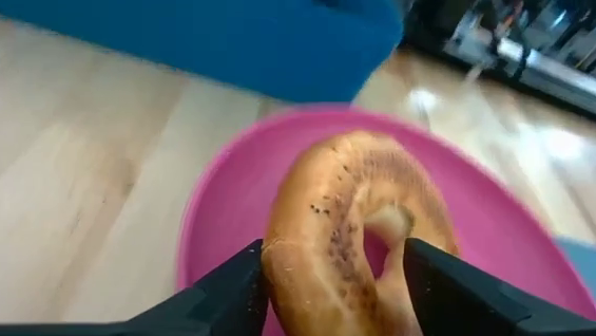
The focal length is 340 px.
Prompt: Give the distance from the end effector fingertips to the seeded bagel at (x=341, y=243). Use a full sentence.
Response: The separation between the fingertips and the seeded bagel at (x=341, y=243) measures 14 mm.

